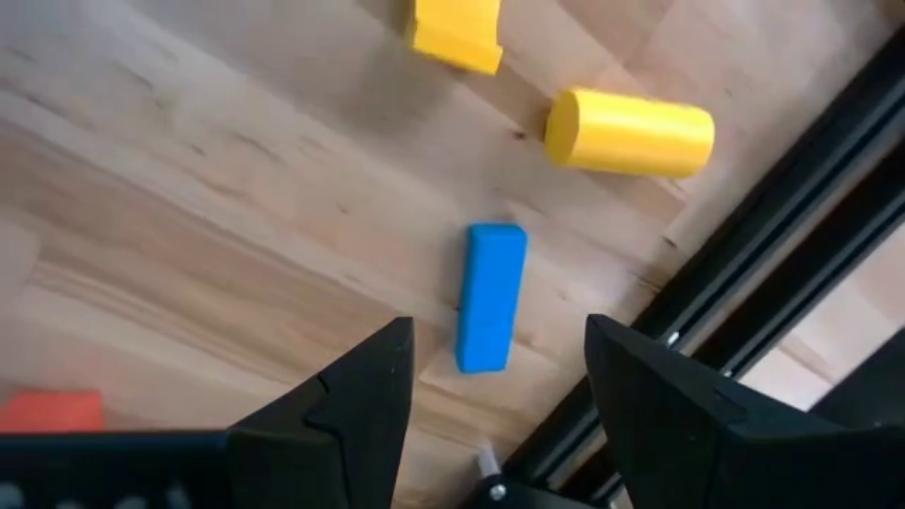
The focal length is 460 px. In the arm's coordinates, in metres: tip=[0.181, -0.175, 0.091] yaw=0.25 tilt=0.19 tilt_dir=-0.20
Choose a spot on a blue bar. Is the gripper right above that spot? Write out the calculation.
Blue bar: at (492, 296)
Spot straight below the gripper: (444, 197)
Gap right in the image: about 0.022 m
Gap up in the image: about -0.045 m
Image right, in the arm's axes = (cos(yaw), sin(yaw)) = (cos(0.25), sin(0.25)) = (0.969, 0.247)
Image up, in the arm's axes = (-sin(yaw), cos(yaw)) = (-0.247, 0.969)
Move = gap right * image right + gap up * image up = 0.022 * (0.969, 0.247) + (-0.045) * (-0.247, 0.969) = (0.032, -0.038) m
Goal = tip + move = (0.181, -0.175) + (0.032, -0.038) = (0.213, -0.213) m
Length of the move = sqrt(0.032^2 + (-0.038)^2) = 0.050 m
Lined up (within 0.02 m)? 0.050 >= 0.02, so no
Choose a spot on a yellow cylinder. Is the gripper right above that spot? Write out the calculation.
Yellow cylinder: at (631, 133)
Spot straight below the gripper: (444, 197)
Gap right in the image: about 0.070 m
Gap up in the image: about 0.032 m
Image right, in the arm's axes = (cos(yaw), sin(yaw)) = (cos(0.25), sin(0.25)) = (0.969, 0.247)
Image up, in the arm's axes = (-sin(yaw), cos(yaw)) = (-0.247, 0.969)
Move = gap right * image right + gap up * image up = 0.070 * (0.969, 0.247) + 0.032 * (-0.247, 0.969) = (0.060, 0.048) m
Goal = tip + move = (0.181, -0.175) + (0.060, 0.048) = (0.241, -0.127) m
Length of the move = sqrt(0.060^2 + 0.048^2) = 0.077 m
Lined up (within 0.02 m)? 0.077 >= 0.02, so no
